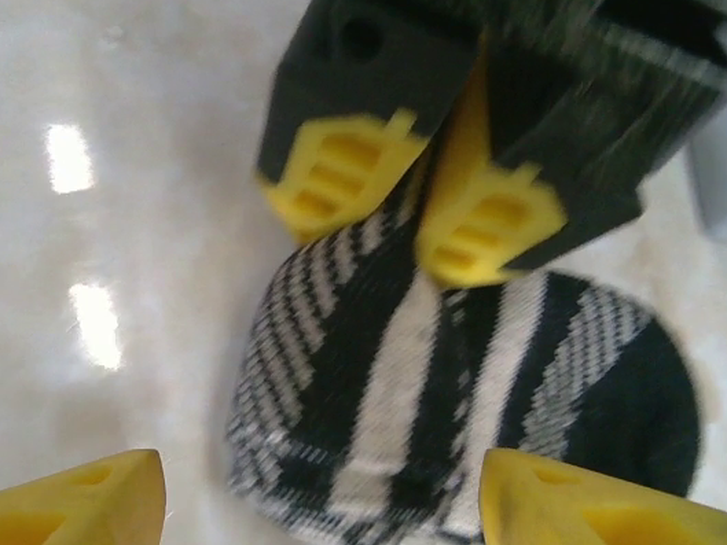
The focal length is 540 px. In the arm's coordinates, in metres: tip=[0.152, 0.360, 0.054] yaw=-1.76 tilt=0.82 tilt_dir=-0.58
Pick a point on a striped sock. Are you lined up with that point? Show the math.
Striped sock: at (458, 407)
Where the gripper would land if lowered straight down: (301, 473)
Gap right in the image ≈ 0.033 m
Gap up in the image ≈ 0.013 m
Image right, in the arm's axes = (cos(yaw), sin(yaw)) = (cos(-1.76), sin(-1.76)) = (-0.188, -0.982)
Image up, in the arm's axes = (-sin(yaw), cos(yaw)) = (0.982, -0.188)
Move = gap right × image right + gap up × image up = 0.033 × (-0.188, -0.982) + 0.013 × (0.982, -0.188) = (0.007, -0.035) m
Target = tip + move = (0.152, 0.360) + (0.007, -0.035) = (0.159, 0.325) m
Distance to move = √(0.007² + (-0.035)²) = 0.036 m
Lined up (within 0.02 m)? 0.036 ≥ 0.02, so no
